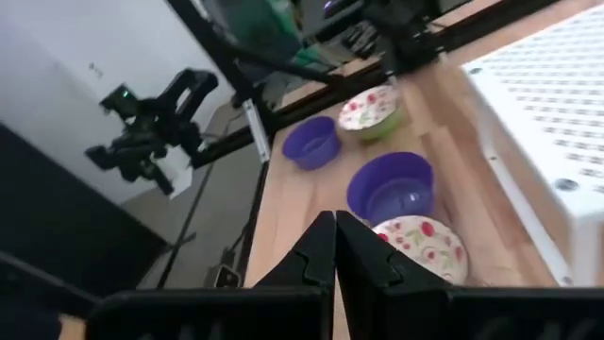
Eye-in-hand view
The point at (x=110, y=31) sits 101.4 in from the camera.
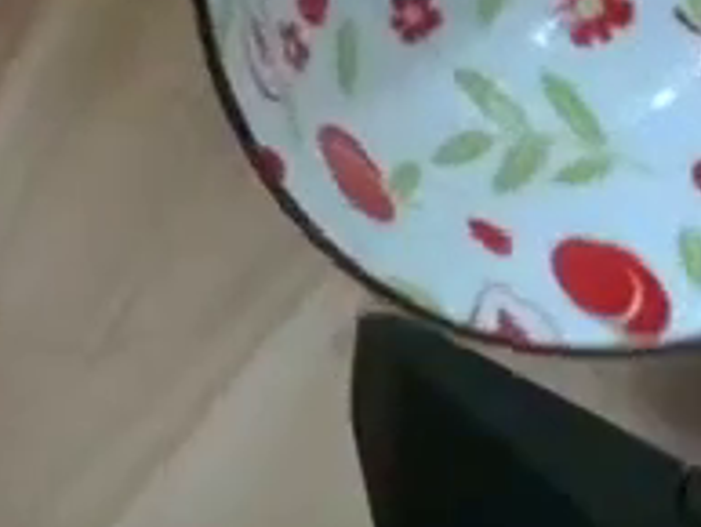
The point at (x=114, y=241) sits 8.5 in from the camera.
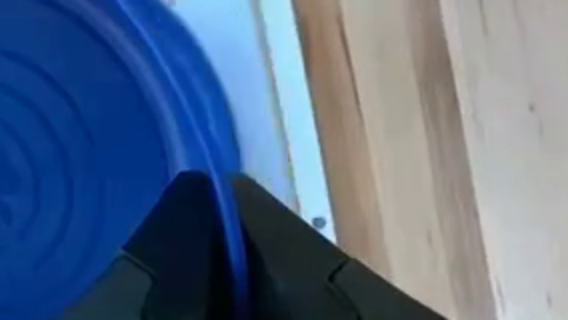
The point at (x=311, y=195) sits 14.0 in from the camera.
